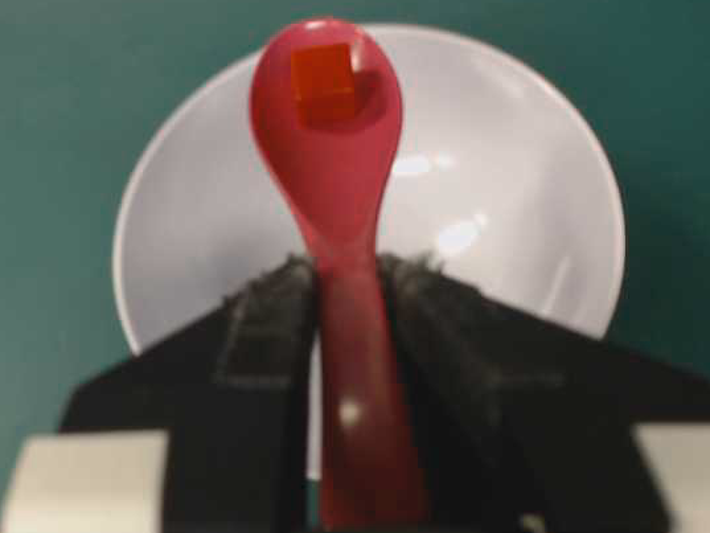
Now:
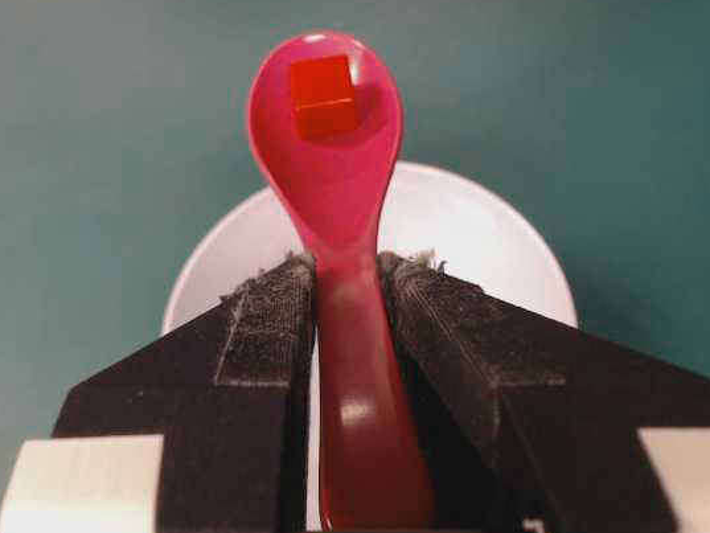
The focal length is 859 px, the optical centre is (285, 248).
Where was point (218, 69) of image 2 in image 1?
out of view
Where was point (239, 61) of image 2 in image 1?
out of view
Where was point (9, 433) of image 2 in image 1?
out of view
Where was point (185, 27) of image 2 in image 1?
out of view
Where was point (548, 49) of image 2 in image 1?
out of view
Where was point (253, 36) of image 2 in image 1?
out of view
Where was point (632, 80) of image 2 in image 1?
out of view
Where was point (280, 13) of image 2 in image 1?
out of view
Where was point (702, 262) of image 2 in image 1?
out of view
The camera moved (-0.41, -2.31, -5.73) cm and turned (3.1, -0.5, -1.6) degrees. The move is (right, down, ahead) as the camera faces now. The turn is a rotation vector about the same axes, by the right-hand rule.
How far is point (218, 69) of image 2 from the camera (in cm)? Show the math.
Match in image 1: out of view, so can't triangulate
Estimated depth ≈ 49.6 cm
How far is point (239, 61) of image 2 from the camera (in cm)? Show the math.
Match in image 1: out of view, so can't triangulate
Estimated depth ≈ 49.8 cm
